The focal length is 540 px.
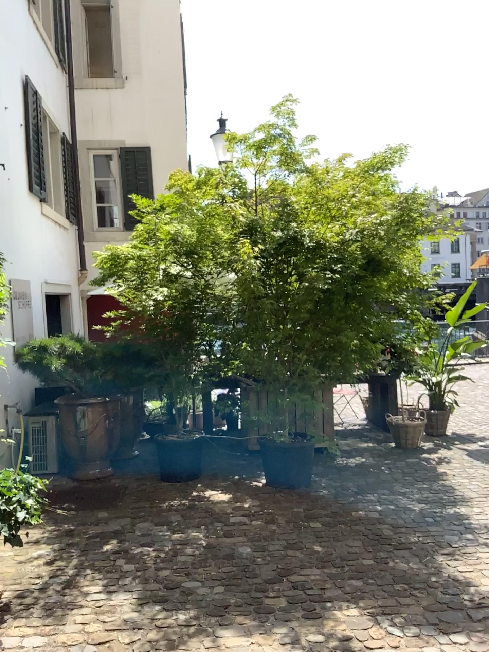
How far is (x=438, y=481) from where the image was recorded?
4.75 meters

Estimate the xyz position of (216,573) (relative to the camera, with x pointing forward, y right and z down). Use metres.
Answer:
(3.08, -0.16, 1.41)

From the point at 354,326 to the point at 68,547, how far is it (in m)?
2.78

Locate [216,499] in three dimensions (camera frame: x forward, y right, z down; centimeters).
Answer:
(441, -24, 142)

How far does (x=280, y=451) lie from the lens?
188 inches

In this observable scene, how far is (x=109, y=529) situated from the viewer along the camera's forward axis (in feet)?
12.5

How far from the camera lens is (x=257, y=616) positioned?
8.59 ft

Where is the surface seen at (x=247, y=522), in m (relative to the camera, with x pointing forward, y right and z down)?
(3.87, 0.01, 1.41)

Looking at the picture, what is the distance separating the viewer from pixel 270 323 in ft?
15.1

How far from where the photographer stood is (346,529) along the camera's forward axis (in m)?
3.70

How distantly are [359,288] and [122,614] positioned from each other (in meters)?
3.09

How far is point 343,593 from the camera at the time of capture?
283cm

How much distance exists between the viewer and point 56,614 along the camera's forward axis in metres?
2.70

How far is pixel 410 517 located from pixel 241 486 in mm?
1492

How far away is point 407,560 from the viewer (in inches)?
127
